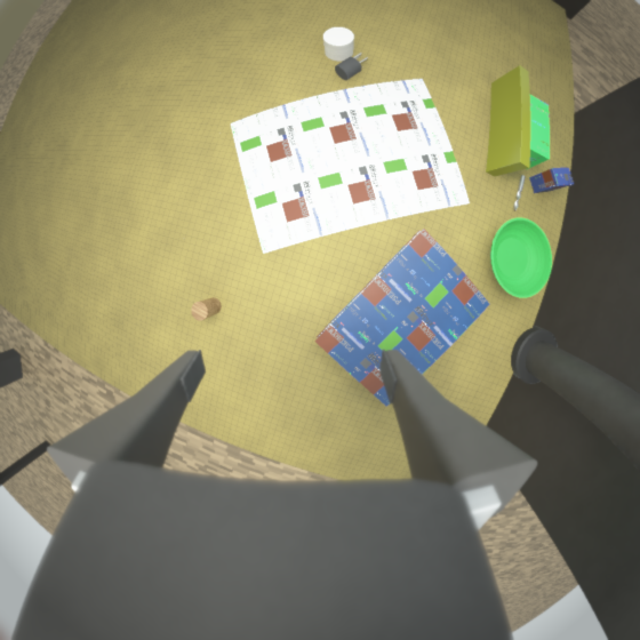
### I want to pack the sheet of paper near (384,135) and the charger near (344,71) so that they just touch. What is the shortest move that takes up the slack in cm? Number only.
1.4

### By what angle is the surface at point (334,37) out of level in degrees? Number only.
1

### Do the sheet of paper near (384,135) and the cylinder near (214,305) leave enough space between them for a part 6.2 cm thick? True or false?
True

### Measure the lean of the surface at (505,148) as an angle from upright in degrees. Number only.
12

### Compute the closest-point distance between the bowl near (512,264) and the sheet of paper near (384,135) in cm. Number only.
5.6

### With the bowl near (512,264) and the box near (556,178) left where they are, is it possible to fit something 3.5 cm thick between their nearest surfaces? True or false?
True

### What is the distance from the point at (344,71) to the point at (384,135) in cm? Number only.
11.3

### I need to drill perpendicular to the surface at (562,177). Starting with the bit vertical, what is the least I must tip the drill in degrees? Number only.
1

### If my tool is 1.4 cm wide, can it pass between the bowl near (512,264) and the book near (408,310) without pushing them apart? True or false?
True

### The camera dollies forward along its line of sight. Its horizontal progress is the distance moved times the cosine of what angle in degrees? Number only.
78

